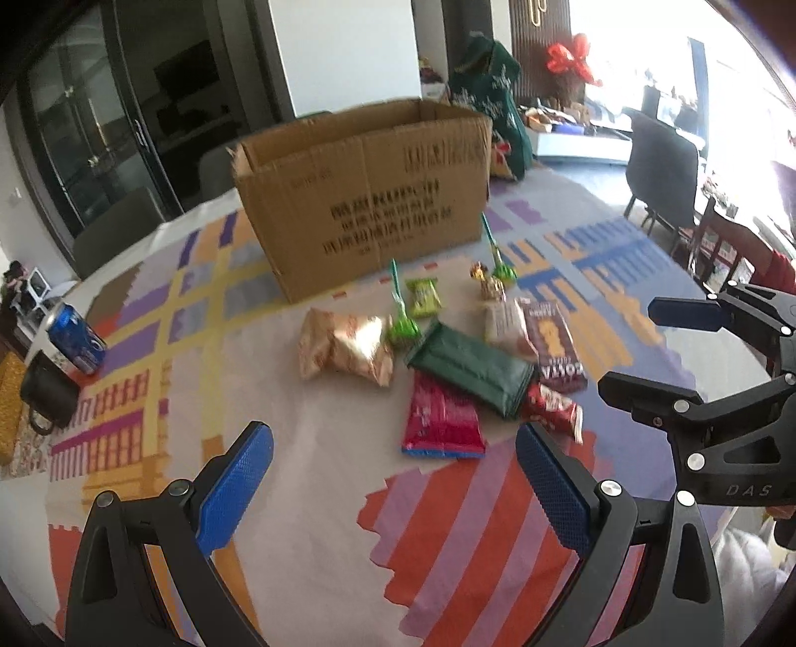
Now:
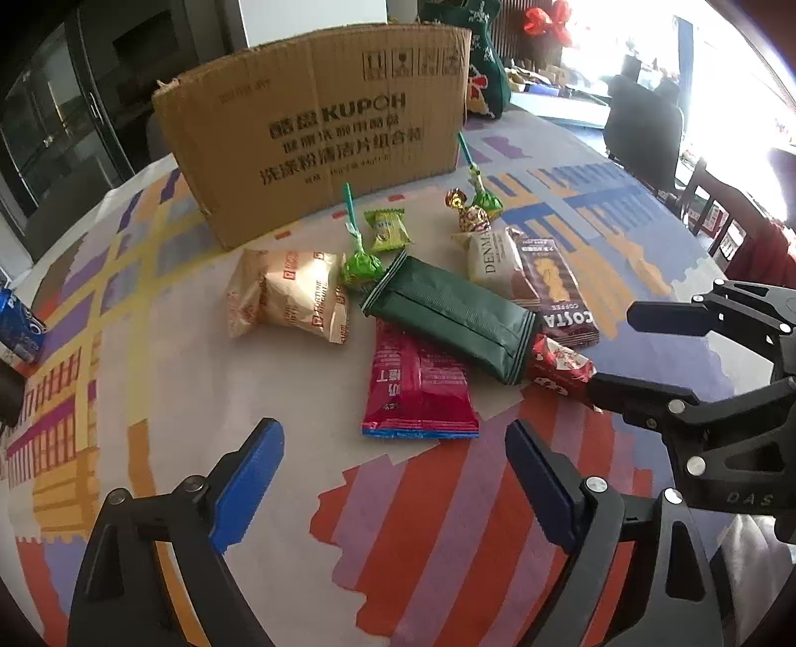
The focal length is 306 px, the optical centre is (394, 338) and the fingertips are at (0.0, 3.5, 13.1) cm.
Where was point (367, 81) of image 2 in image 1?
[408, 171]
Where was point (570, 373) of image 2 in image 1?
[556, 413]
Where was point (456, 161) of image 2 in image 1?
[481, 231]
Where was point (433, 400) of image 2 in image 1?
[453, 429]
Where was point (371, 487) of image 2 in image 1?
[405, 490]
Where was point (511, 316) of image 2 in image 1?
[513, 370]
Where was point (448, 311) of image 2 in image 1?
[467, 366]
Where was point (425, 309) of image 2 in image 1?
[450, 365]
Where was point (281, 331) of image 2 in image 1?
[342, 375]
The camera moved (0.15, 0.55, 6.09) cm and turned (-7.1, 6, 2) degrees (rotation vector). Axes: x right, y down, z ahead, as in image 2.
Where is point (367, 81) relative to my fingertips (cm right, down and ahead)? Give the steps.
Same point in image 1: (408, 171)
Lens distortion: too large to triangulate
Estimated depth: about 15.2 cm
Right of the camera: about -1.8 cm
Down from the camera: about -17.4 cm
Offset = (right, down, depth) - fingertips = (-1.8, -17.4, 15.2) - (0.0, 3.5, 13.1) = (-1.8, -20.9, 2.1) cm
Would closing now pinch that exact spot? no
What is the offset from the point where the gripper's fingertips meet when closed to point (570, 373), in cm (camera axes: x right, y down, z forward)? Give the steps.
Same point in image 1: (556, 413)
Lens distortion: significant, but it mostly cancels in the depth
Without the rotation = (556, 413) rotated by (7.1, -6, -2) degrees = (516, 366)
Shift in x = 516 - 570 = -54 px
Pixels from centre = 516 - 394 = 122 px
Depth = (focal length * move right - pixels from centre * move ahead) / shift = (306 * 0.15 - 122 * 6.09) / (-54) = (45.9 - 742.98) / (-54) = -697.08 / (-54) = 12.9 cm
Right of the camera: about 8.4 cm
Down from the camera: about 1.7 cm
Offset = (right, down, depth) - fingertips = (8.4, 1.7, 12.9) - (0.0, 3.5, 13.1) = (8.4, -1.8, -0.2) cm
Would closing now pinch that exact spot? no
